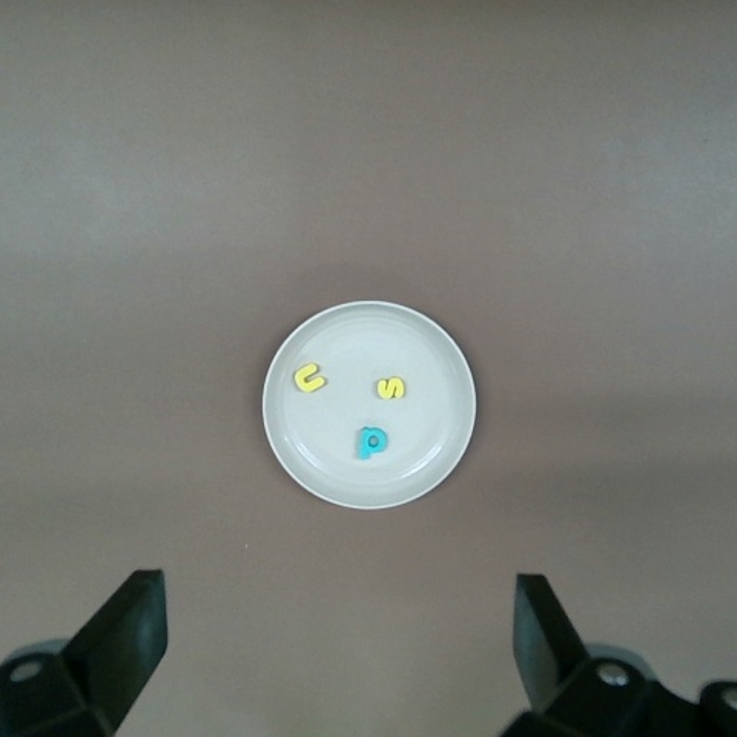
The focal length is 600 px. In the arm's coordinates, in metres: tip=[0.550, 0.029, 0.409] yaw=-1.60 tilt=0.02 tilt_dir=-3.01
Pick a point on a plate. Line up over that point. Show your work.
Plate: at (369, 399)
Going straight down, the gripper lands at: (367, 376)
Gap right in the picture ≈ 0.002 m
Gap up in the picture ≈ -0.023 m
Picture right, in the arm's axes = (cos(yaw), sin(yaw)) = (cos(-1.60), sin(-1.60)) = (-0.029, -1.000)
Picture up, in the arm's axes = (-sin(yaw), cos(yaw)) = (1.000, -0.029)
Move = gap right × picture right + gap up × picture up = 0.002 × (-0.029, -1.000) + (-0.023) × (1.000, -0.029) = (-0.023, -0.001) m
Target = tip + move = (0.550, 0.029) + (-0.023, -0.001) = (0.527, 0.028) m
Length of the move = √((-0.023)² + (-0.001)²) = 0.023 m
Lined up before the move (within 0.02 m)? 0.023 ≥ 0.02, so no
